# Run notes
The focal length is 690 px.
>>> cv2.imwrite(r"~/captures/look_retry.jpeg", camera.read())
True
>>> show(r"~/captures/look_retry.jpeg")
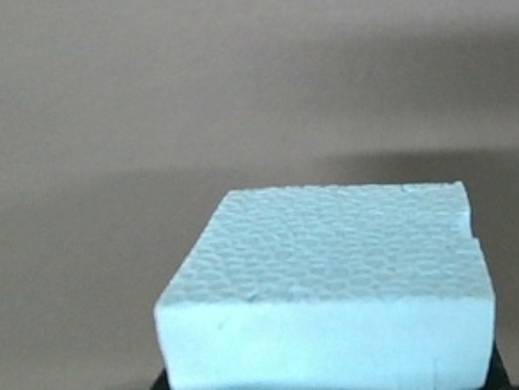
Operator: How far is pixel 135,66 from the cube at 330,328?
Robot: 16.9 centimetres
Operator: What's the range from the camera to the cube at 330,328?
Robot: 11.7 centimetres
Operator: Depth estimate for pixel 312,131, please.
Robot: 25.6 centimetres
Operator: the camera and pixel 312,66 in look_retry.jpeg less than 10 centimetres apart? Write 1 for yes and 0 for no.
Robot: 0
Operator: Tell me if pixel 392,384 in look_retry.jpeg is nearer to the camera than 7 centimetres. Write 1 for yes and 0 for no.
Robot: 0
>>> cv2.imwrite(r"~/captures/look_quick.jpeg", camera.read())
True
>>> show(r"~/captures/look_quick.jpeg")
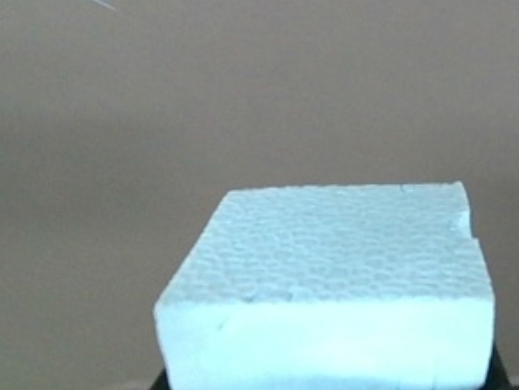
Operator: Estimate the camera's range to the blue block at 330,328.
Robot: 12.1 centimetres
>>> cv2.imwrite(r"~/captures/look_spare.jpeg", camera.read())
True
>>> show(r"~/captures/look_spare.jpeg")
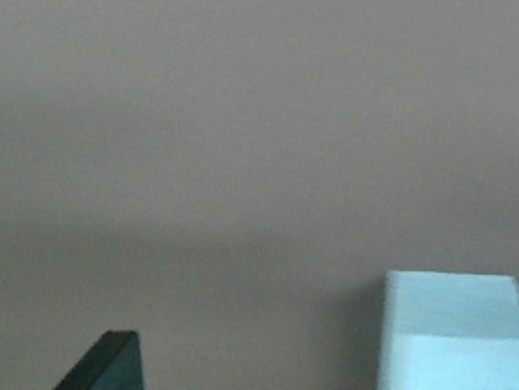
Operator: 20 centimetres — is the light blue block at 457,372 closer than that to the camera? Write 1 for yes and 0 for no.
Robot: 0
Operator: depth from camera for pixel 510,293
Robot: 31.2 centimetres
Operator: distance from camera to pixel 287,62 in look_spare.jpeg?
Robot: 31.0 centimetres
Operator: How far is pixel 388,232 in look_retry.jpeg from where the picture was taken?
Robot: 14.1 centimetres
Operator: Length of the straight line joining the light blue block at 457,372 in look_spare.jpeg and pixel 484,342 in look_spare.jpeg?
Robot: 1.7 centimetres
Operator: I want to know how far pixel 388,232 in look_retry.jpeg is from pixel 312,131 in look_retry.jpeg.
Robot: 11.9 centimetres
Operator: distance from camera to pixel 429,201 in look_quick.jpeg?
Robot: 16.0 centimetres
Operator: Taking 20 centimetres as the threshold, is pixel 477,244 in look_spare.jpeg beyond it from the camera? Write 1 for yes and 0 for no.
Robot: 1
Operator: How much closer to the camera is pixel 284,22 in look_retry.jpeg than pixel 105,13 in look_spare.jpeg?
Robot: 7.2 centimetres
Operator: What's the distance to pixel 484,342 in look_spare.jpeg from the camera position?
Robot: 27.8 centimetres
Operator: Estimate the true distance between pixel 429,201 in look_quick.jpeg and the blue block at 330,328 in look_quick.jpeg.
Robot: 5.2 centimetres
